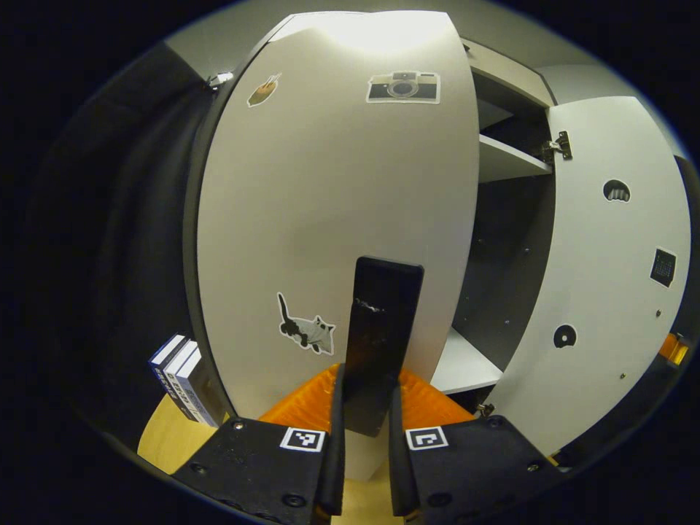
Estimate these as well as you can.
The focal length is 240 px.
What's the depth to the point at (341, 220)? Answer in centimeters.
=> 13.1 cm.
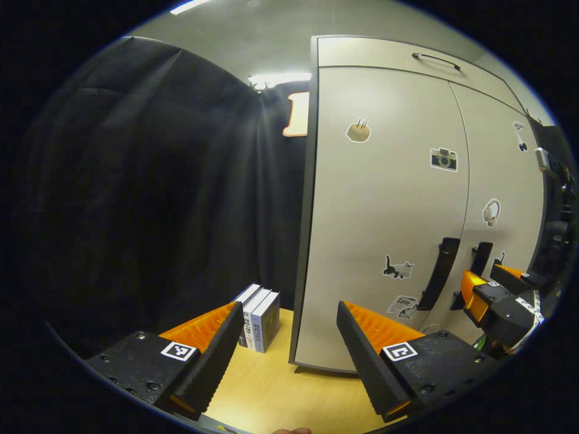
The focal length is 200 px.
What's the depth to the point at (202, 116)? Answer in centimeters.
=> 64.0 cm.
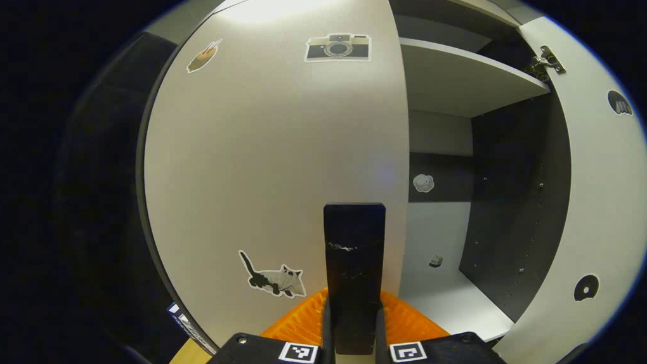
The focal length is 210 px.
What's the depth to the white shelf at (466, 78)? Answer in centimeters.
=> 20.3 cm.
